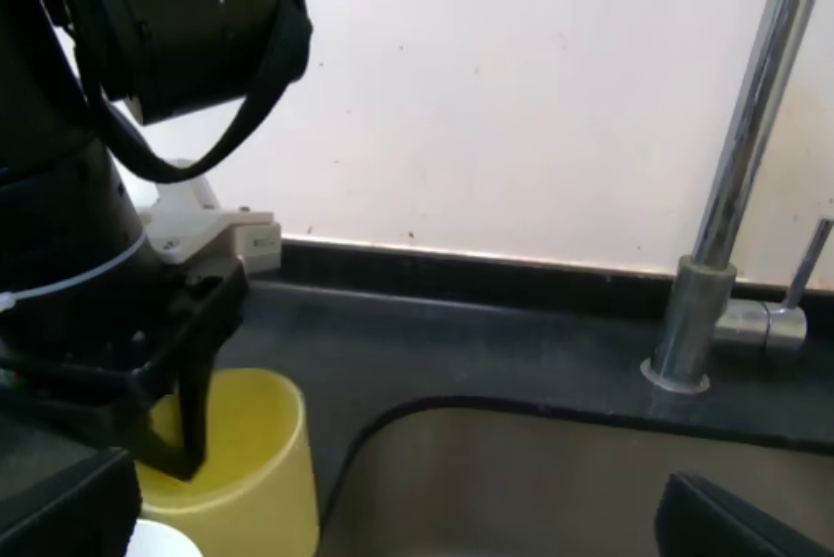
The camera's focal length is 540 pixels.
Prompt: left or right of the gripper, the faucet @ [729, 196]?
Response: Right.

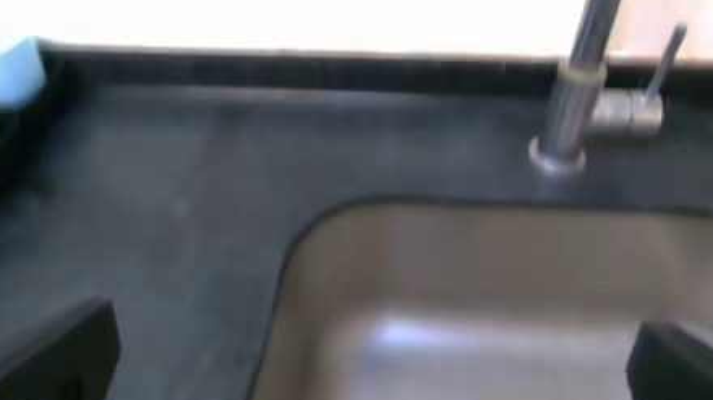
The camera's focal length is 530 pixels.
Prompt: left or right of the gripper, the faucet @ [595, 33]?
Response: Right.

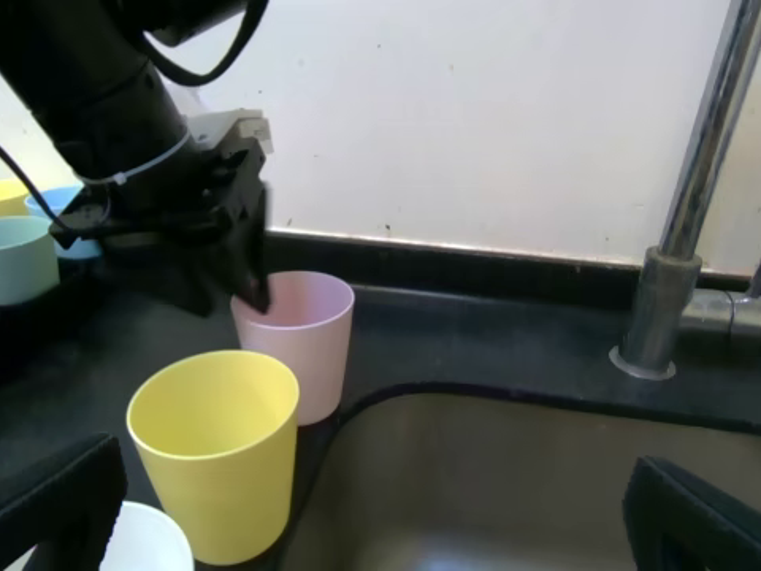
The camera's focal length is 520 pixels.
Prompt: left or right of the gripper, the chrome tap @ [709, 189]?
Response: Right.

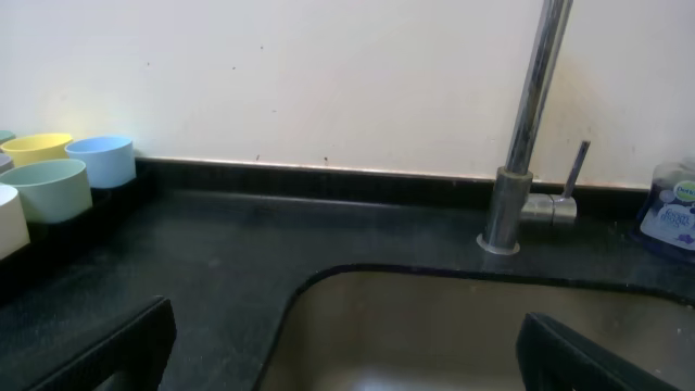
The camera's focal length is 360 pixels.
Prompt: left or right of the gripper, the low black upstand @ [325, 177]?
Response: Left.

